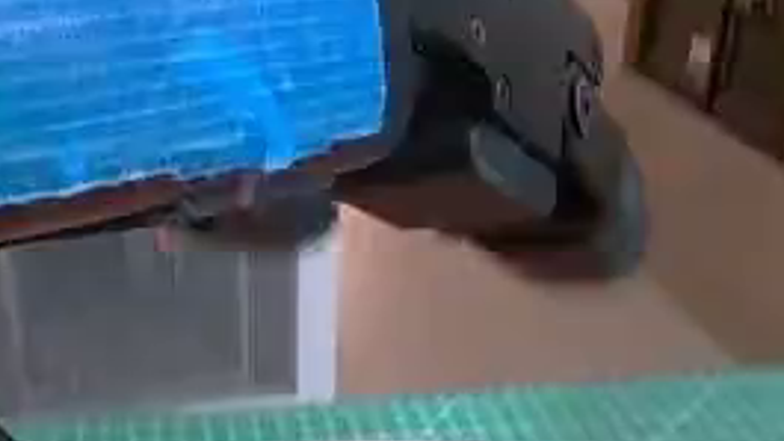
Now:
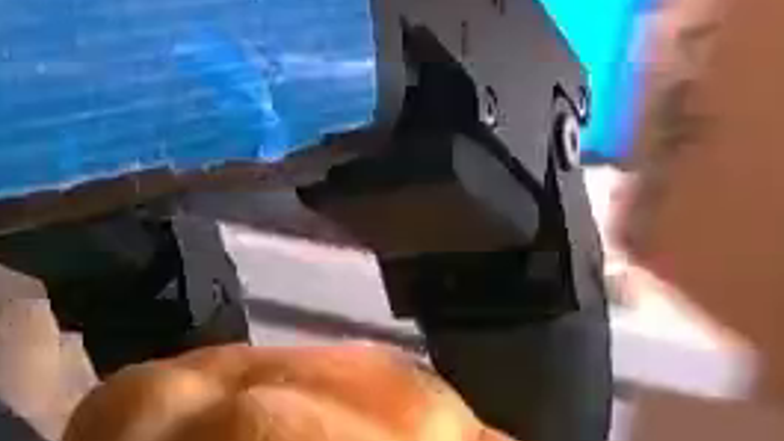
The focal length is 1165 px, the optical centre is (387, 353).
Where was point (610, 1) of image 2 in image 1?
out of view
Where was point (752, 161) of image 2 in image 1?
out of view
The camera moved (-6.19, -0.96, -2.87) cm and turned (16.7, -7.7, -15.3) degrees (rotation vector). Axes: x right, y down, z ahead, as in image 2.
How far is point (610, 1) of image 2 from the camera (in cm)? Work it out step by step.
In image 1: out of view, so can't triangulate
Estimated depth ≈ 126.4 cm
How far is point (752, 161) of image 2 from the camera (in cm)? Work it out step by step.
In image 1: out of view, so can't triangulate
Estimated depth ≈ 390.5 cm
